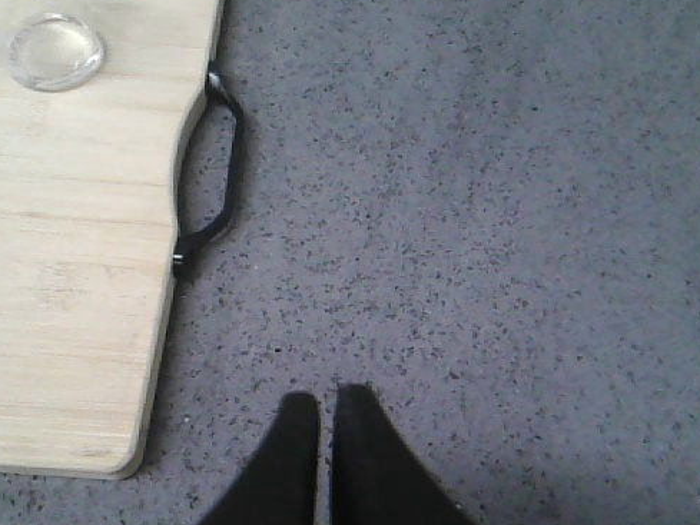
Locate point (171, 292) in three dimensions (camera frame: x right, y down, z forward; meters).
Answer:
(-0.074, 0.012, 0.287)

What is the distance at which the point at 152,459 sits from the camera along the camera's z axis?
0.264m

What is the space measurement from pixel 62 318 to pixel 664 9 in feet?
1.170

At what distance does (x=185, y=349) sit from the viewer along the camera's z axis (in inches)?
11.21

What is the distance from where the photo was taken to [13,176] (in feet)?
0.966

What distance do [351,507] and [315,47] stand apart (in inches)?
12.35

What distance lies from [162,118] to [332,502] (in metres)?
0.246

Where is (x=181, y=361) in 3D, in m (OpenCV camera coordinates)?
(-0.068, 0.040, 0.282)

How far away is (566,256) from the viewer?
12.61 inches

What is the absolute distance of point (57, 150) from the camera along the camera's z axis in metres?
0.302

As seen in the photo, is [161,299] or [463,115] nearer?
[161,299]

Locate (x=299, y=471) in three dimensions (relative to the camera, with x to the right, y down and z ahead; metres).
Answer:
(-0.006, 0.025, 0.086)

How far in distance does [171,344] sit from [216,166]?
0.089m

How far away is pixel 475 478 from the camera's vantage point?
27.2cm

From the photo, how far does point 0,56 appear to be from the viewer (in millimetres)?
303

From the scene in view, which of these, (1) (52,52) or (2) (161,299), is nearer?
(2) (161,299)

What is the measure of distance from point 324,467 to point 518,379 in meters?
0.211

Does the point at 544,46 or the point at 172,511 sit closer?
the point at 172,511

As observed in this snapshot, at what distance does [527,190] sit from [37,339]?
22.3 cm

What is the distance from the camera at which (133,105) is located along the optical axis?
12.45 inches

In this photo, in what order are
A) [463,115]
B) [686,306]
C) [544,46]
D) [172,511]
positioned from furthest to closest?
1. [544,46]
2. [463,115]
3. [686,306]
4. [172,511]

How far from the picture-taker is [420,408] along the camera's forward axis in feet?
0.928

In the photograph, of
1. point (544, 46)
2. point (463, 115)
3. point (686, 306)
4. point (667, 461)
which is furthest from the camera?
point (544, 46)
